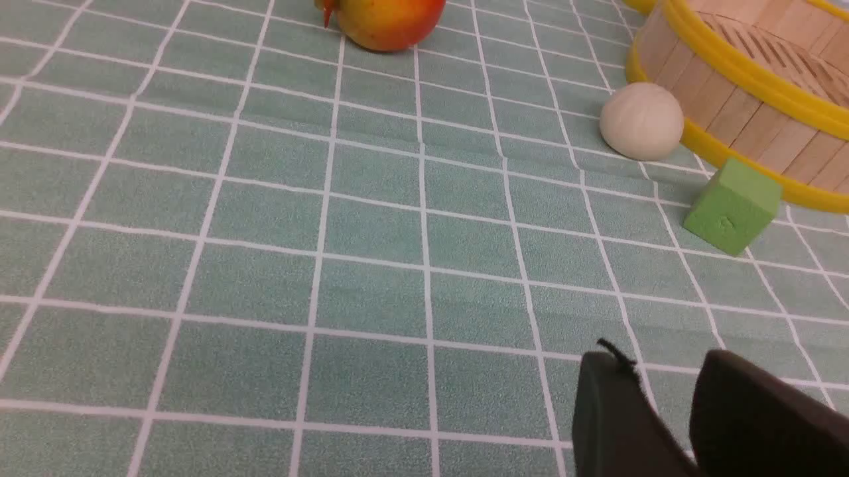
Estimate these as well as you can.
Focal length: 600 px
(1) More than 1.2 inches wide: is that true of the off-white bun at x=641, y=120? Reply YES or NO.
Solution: YES.
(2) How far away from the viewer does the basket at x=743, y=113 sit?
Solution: 14.7 inches.
